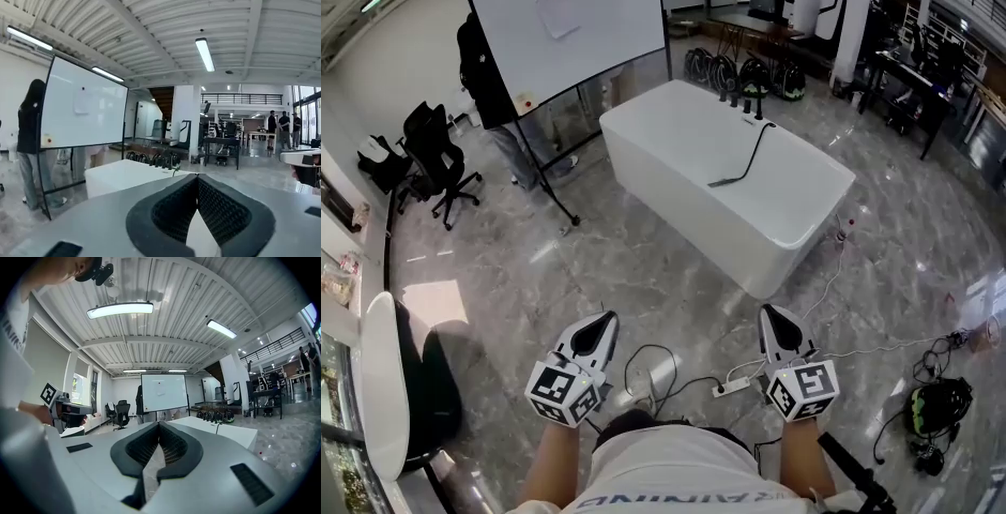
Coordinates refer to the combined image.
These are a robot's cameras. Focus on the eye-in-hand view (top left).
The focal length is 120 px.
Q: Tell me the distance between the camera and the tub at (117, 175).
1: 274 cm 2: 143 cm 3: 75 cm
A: 2
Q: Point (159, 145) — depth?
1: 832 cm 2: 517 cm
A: 2
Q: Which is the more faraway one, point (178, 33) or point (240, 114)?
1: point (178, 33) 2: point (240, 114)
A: 2
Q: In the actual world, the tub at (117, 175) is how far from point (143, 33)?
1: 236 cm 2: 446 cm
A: 1
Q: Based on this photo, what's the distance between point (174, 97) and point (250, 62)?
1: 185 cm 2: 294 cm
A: 2
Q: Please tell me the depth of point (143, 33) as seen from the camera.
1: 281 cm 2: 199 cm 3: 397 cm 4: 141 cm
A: 2
